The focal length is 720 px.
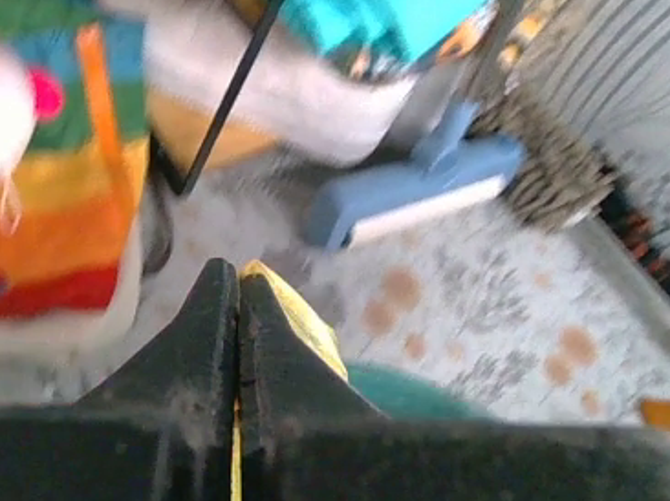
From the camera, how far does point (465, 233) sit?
2.370 ft

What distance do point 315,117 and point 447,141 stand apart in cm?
11.4

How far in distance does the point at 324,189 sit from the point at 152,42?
19.0 cm

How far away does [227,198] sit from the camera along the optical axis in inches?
24.55

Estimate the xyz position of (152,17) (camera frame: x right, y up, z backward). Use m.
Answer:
(-0.153, 0.197, -0.572)

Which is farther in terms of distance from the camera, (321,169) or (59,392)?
(321,169)

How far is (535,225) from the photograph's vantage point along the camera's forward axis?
756 mm

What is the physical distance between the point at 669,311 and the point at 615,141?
0.205 m

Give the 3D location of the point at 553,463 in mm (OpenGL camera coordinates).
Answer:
(10, -10, -35)

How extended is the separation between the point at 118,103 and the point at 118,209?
98mm

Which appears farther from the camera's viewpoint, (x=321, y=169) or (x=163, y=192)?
(x=321, y=169)

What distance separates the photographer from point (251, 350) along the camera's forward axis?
9.9 cm

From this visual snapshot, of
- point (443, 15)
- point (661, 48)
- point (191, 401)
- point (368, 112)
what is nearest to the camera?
point (191, 401)

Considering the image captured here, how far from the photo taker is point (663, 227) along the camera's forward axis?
33.01 inches

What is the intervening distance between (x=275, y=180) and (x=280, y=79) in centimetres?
11.1

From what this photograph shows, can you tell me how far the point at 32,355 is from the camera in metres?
0.459

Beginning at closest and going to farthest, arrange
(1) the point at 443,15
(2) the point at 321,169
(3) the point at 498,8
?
(1) the point at 443,15 < (3) the point at 498,8 < (2) the point at 321,169

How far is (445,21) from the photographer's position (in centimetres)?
45.9

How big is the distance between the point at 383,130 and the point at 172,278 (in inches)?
8.81

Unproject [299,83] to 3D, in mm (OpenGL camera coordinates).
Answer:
(-30, 137, -575)

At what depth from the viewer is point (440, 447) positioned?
3.5 centimetres

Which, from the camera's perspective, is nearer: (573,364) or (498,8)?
(498,8)

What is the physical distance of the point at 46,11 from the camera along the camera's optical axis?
0.525 m
